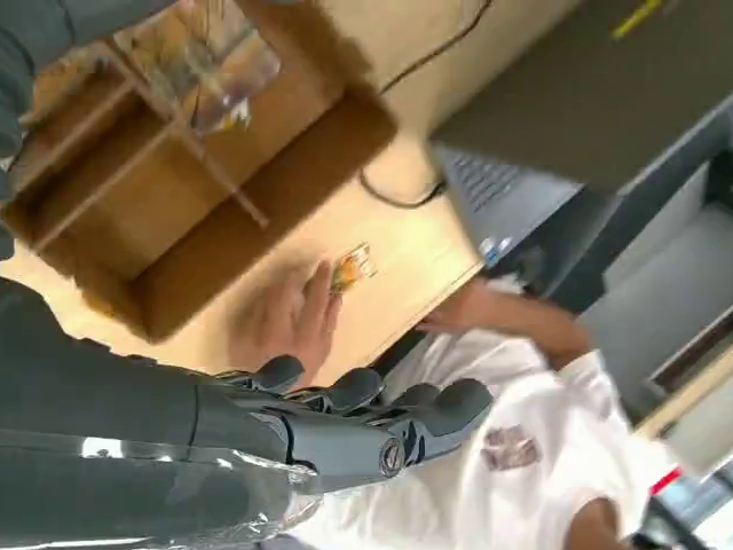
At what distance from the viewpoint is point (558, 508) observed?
0.711 meters

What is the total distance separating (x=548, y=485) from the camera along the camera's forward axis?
0.716m

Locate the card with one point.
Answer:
[351,267]

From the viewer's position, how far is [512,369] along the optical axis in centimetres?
80.8

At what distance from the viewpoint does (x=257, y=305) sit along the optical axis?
0.536m

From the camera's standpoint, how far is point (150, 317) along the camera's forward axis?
1.402 feet

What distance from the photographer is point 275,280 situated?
0.530 m

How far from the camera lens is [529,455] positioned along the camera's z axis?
73.5cm
